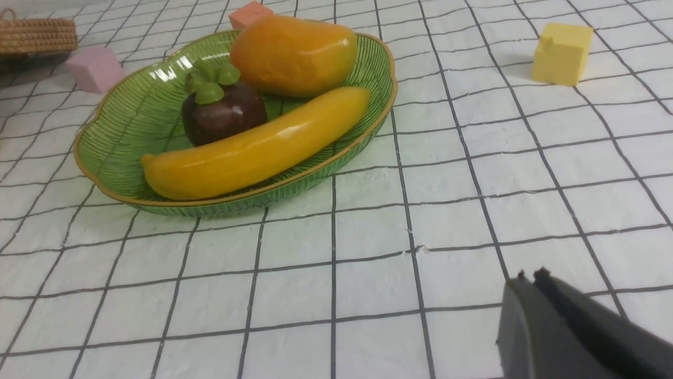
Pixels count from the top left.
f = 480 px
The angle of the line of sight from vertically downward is 48 degrees.
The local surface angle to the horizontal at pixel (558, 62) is 90 degrees.
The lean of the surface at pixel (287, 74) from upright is 14 degrees.
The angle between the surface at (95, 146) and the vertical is 28 degrees.
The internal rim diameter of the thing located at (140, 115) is 233 mm.
